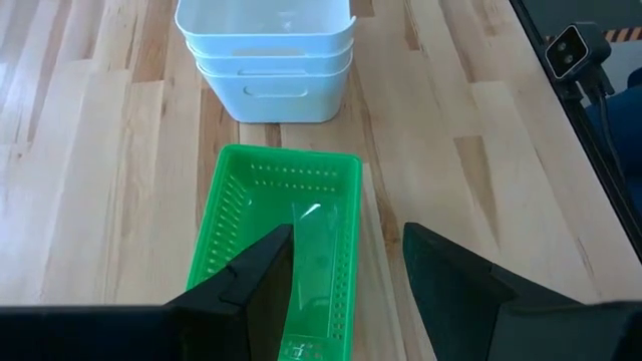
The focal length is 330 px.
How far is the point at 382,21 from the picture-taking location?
1.346 feet

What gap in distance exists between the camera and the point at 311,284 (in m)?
0.281

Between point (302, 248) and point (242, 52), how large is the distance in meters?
0.172

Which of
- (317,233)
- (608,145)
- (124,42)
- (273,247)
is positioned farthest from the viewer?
(124,42)

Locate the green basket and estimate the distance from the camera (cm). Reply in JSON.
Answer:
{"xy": [300, 217], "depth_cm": 30.4}

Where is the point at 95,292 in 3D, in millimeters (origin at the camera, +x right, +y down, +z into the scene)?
(-201, 96, 283)

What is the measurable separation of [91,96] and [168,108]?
0.303 feet

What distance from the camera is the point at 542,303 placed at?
5.7 centimetres

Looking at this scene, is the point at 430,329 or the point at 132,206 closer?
the point at 430,329

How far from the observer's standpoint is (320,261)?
28.8 centimetres

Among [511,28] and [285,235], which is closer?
[285,235]

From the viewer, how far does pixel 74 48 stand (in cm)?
39.3

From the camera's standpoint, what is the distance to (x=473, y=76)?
375mm

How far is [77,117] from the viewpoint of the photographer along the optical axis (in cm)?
35.4

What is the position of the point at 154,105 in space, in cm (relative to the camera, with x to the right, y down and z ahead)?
(-18.8, -8.7, 36.0)

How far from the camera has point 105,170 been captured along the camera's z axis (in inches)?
12.95

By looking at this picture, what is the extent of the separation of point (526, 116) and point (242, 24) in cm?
33.2

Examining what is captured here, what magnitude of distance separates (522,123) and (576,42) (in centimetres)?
9.6
